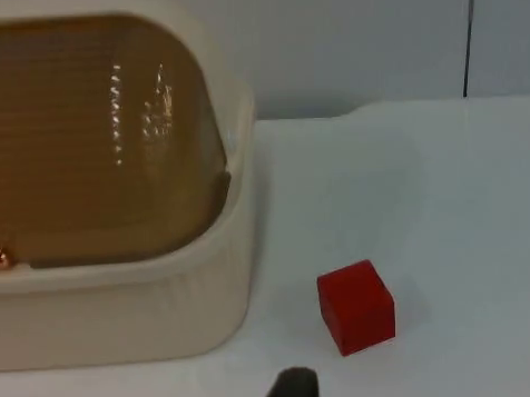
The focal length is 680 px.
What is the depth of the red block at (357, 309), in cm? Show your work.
Actual span ≈ 6.9 cm
Opposite edges: (341, 268), (372, 345)
Span in the image = √((372 - 341)² + (345 - 268)²) = 83 px
Depth = focal length · actual span / span in the image = 680 · 6.9 / 83 = 56.5 cm
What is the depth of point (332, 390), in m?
0.536
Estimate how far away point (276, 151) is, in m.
0.763
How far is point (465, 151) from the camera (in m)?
0.741
